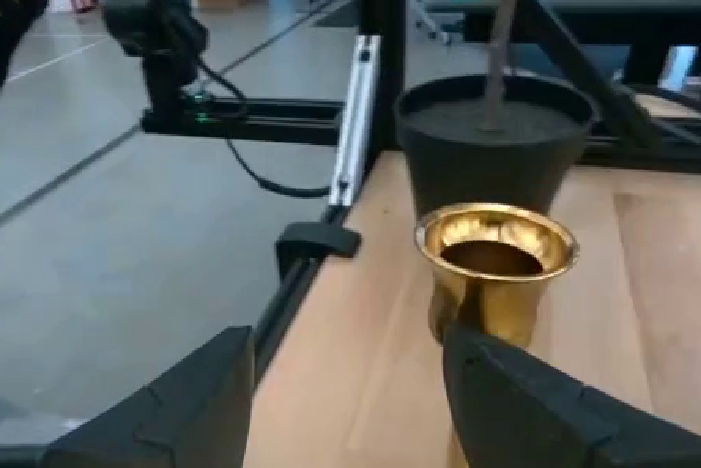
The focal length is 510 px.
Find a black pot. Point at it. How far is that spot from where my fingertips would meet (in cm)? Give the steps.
Where the fingertips would meet: at (353, 342), depth ≈ 10.9 cm
Black pot: at (471, 166), depth ≈ 28.7 cm
Forward = object depth − fingertip depth = 28.7 − 10.9 = 17.8 cm
Right of the fingertips ≈ 8.4 cm
Down from the fingertips ≈ -6.9 cm
Total distance = √(forward² + right² + down²) = √(17.8² + 8.4² + (-6.9)²) = 20.9 cm
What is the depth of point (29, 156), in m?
2.612
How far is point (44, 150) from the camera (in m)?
2.667
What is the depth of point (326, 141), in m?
0.518
